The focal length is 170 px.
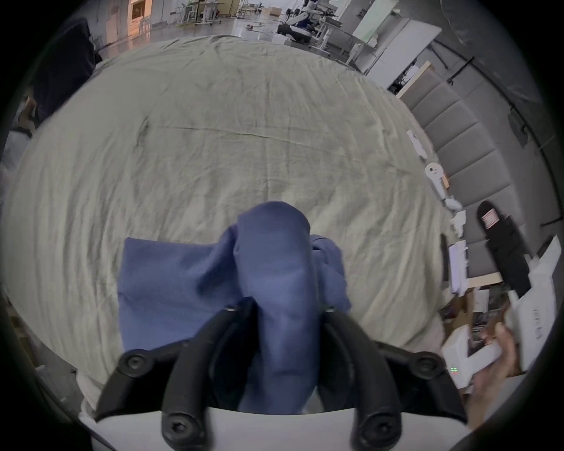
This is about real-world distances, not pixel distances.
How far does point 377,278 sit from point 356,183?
0.161 meters

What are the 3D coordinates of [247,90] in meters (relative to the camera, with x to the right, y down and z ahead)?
(-0.070, -0.269, 0.255)

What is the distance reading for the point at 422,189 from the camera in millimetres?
375

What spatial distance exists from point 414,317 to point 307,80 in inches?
25.09

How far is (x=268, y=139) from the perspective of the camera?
229 millimetres

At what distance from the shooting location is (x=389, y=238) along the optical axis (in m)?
0.258

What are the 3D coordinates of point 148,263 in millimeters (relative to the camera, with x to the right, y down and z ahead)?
(-132, 37, 127)

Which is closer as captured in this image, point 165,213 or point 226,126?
point 165,213

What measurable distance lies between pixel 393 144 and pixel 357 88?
0.309 metres

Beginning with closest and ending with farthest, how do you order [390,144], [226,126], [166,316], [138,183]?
1. [166,316]
2. [138,183]
3. [226,126]
4. [390,144]

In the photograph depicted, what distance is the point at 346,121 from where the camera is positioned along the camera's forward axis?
1.058ft

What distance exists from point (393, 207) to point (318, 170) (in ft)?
0.587

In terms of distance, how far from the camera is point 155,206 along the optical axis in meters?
0.152

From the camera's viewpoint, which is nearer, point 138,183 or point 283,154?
point 138,183

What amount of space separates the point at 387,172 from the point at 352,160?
11.0 cm

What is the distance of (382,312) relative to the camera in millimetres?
214

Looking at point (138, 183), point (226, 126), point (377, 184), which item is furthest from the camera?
point (377, 184)

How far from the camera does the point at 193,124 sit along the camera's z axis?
0.196m

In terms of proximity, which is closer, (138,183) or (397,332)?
(138,183)

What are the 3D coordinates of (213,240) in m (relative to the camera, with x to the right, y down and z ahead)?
(-0.072, 0.015, 0.164)

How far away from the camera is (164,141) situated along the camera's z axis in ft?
0.574

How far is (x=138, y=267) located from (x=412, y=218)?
48.4 cm

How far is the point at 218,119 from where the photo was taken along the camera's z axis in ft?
0.698
